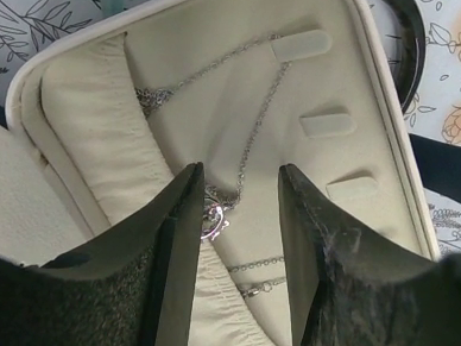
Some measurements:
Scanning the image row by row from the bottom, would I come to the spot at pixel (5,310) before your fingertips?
yes
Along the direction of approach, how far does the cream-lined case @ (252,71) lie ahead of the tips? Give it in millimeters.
roughly 19mm
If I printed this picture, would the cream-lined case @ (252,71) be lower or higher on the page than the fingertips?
higher
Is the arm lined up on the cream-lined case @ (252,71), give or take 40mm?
yes
